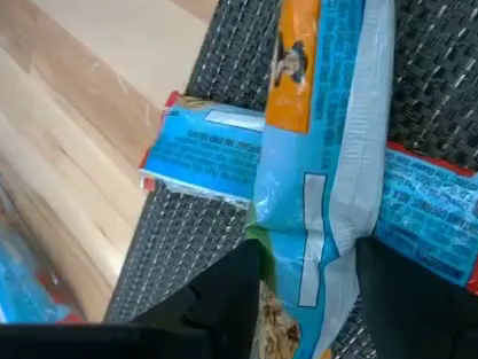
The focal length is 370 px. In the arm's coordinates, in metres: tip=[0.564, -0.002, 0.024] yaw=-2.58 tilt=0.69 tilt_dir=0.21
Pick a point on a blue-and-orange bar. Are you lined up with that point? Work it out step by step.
Blue-and-orange bar: pixel (316, 142)
Spot straight below the gripper: (312, 257)
Gap right in the picture ≈ 0.008 m
Gap up in the picture ≈ 0.033 m
Picture right, in the arm's axes = (cos(yaw), sin(yaw)) = (cos(-2.58), sin(-2.58)) = (-0.846, -0.533)
Picture up, in the arm's axes = (-sin(yaw), cos(yaw)) = (0.533, -0.846)
Move = gap right × picture right + gap up × picture up = 0.008 × (-0.846, -0.533) + 0.033 × (0.533, -0.846) = (0.011, -0.032) m
Goal = tip + move = (0.564, -0.002) + (0.011, -0.032) = (0.575, -0.034) m
Distance to move = √(0.011² + (-0.032)²) = 0.034 m
Lined up (within 0.02 m)? 0.034 ≥ 0.02, so no
